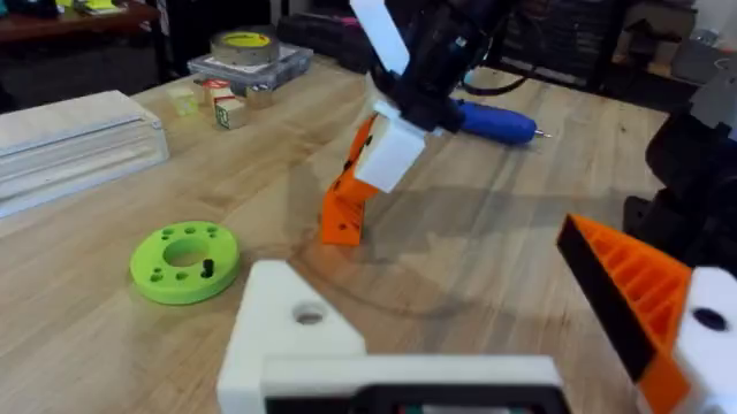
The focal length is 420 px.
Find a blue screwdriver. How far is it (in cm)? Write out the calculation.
Pixel: (498, 124)
Opposite edges: (497, 140), (505, 109)
Size in pixels = sqrt((505 - 497)**2 + (140 - 109)**2) = 32 px
Actual size ~ 4.6 cm
Depth = focal length * actual size / size in pixels = 420 * 4.6 / 32 = 60.4 cm
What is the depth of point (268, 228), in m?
0.431
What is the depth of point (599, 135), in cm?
69.4
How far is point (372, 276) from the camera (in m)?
0.391
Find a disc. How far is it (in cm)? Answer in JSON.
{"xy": [185, 257], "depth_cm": 38.1}
